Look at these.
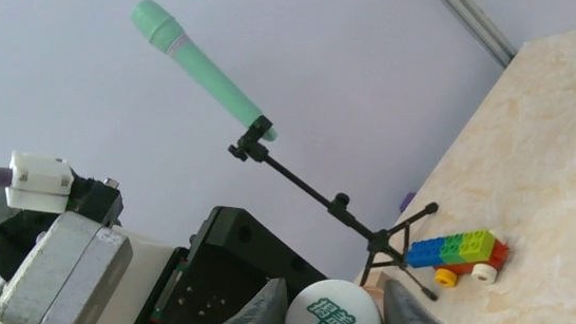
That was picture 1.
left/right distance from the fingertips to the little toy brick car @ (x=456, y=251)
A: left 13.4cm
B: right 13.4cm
B
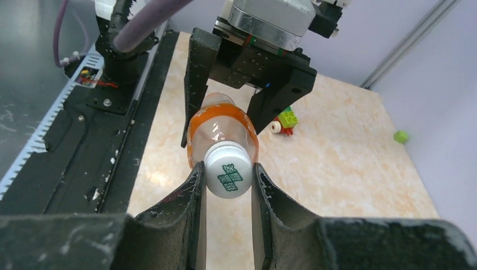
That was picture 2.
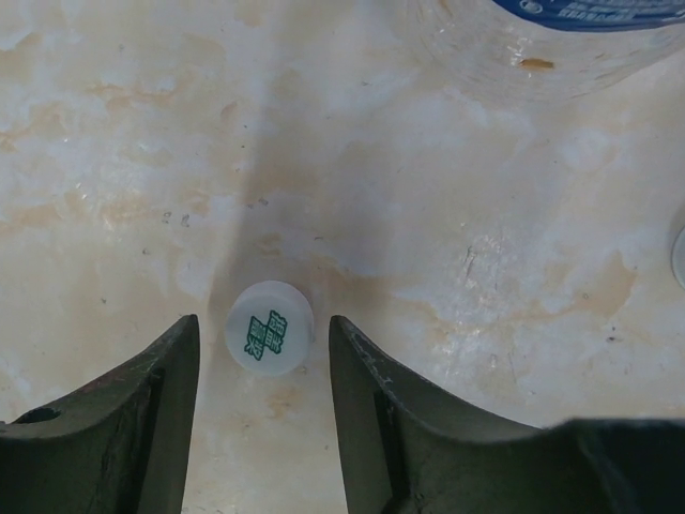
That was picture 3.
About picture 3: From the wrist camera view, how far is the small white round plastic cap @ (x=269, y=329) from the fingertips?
0.3cm.
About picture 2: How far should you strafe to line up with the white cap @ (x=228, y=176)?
Left 0.2cm.
